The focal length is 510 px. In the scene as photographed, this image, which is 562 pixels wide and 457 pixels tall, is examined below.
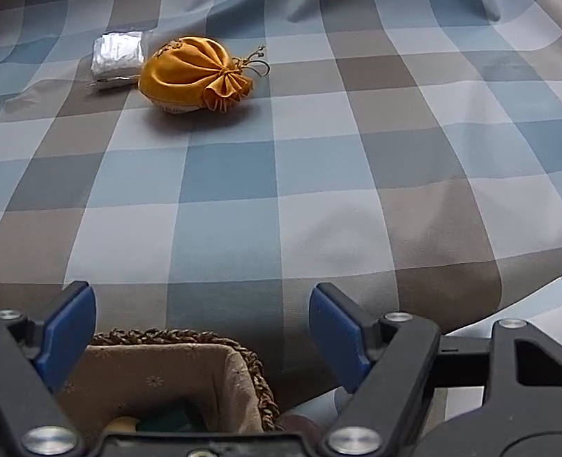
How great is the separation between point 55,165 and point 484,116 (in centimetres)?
32.9

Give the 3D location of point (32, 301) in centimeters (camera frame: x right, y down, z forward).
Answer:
(-14.0, 4.5, 27.4)

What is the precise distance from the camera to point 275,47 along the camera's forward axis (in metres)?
0.489

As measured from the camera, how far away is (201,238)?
11.98 inches

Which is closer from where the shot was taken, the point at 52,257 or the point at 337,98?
the point at 52,257

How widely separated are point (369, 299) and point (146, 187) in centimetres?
16.4

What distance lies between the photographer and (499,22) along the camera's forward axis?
0.505 meters

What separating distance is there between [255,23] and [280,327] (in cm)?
36.1

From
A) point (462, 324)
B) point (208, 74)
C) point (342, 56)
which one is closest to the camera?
point (462, 324)

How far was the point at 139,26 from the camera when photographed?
0.532 metres

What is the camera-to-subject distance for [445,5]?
0.521 metres

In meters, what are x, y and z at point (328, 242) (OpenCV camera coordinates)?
(0.027, 0.008, 0.298)

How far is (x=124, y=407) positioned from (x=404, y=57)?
375 mm

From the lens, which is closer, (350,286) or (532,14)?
(350,286)

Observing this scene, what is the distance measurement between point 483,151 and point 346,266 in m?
0.141

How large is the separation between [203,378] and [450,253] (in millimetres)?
152

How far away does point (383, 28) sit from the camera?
0.507 metres

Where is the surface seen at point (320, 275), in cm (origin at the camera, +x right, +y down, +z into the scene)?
(2.2, 2.6, 28.5)

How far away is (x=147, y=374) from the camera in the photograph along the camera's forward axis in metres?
0.253

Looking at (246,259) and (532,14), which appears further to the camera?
(532,14)

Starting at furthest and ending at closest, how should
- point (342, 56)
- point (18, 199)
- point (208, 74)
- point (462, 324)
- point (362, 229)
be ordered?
point (342, 56) → point (208, 74) → point (18, 199) → point (362, 229) → point (462, 324)

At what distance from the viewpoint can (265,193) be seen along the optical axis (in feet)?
1.080

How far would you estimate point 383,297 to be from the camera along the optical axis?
0.277 meters
